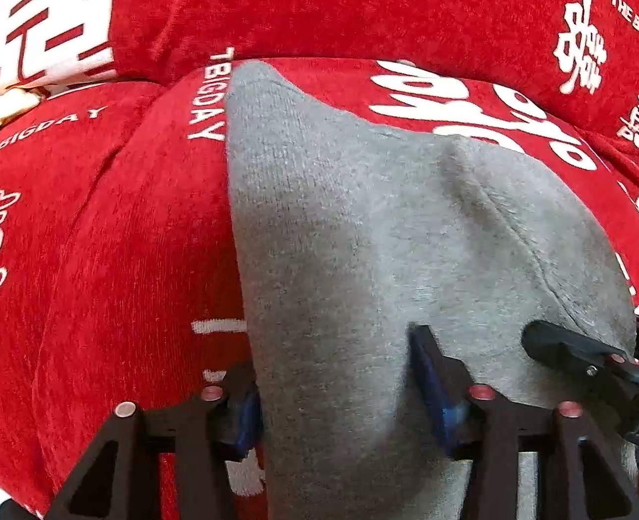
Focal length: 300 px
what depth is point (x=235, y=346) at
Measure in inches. 5.7 inches.
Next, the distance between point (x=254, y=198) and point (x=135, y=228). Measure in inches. 4.8 inches.
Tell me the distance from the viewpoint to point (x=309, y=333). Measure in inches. 3.8 inches.
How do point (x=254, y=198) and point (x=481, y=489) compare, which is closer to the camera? Point (x=481, y=489).
